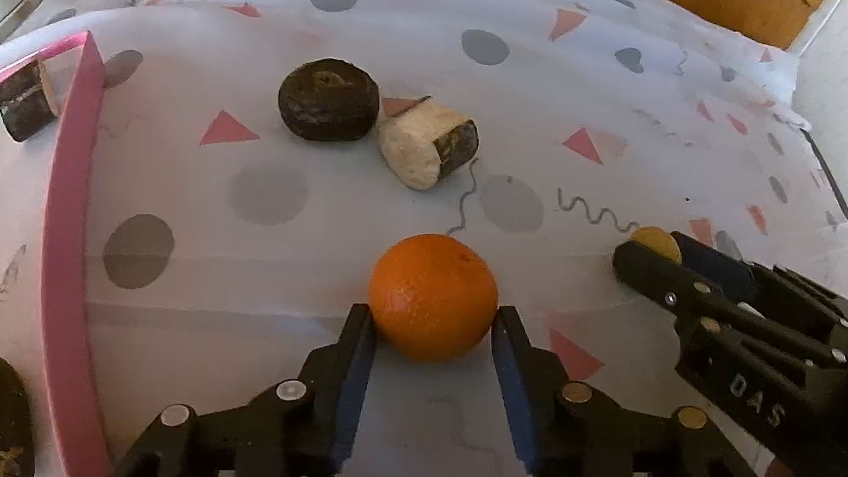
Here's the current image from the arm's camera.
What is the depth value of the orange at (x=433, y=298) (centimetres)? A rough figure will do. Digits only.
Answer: 10
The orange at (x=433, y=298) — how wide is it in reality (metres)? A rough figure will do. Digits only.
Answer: 0.04
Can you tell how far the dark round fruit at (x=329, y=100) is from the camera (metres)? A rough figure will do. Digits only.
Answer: 0.15
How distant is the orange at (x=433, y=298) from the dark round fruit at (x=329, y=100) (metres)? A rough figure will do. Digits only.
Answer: 0.09
